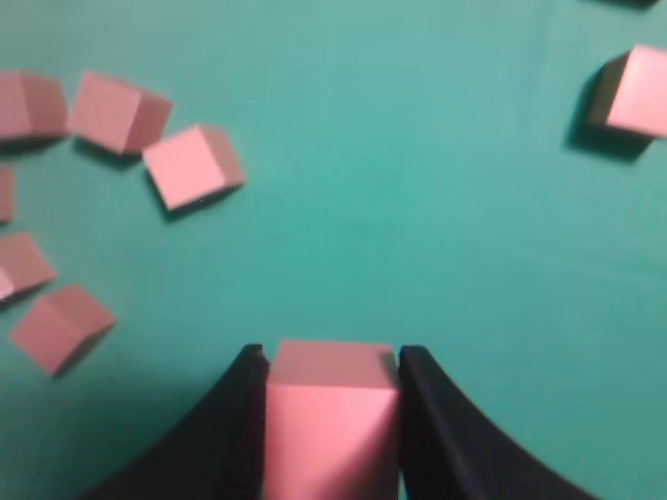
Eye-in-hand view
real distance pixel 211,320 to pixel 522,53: 20.2 cm
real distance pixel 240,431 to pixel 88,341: 21.0 cm
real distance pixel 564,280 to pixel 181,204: 18.0 cm
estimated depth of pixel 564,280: 24.0 cm
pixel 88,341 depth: 26.1 cm
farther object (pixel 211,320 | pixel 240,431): Pixel 211,320
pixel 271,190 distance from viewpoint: 26.0 cm
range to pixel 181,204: 23.3 cm
